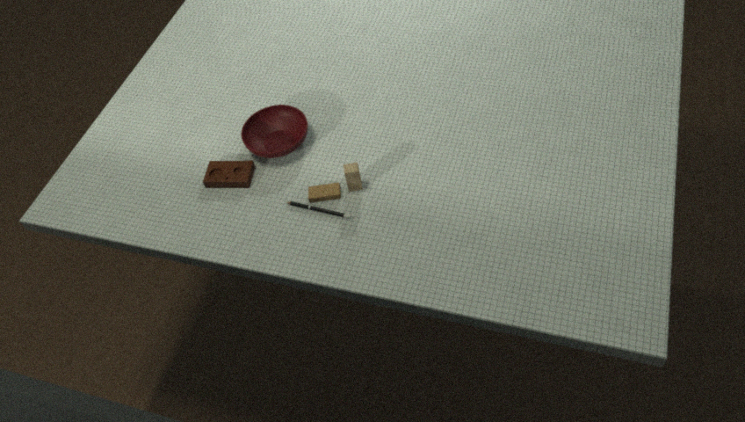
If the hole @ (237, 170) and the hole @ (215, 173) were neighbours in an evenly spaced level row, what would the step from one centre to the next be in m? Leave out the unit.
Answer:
0.04
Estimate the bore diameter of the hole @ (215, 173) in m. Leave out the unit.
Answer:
0.03
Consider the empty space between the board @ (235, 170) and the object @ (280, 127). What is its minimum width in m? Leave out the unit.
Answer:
0.01
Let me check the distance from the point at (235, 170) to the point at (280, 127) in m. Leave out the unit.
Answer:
0.13
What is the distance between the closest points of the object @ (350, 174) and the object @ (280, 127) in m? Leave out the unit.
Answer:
0.12
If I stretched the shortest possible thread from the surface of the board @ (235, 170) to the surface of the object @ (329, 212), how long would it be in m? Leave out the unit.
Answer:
0.08
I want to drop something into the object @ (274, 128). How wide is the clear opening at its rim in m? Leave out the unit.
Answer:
0.12
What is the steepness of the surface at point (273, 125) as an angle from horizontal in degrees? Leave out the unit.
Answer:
29
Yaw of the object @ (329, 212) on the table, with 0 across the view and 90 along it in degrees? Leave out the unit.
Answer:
20
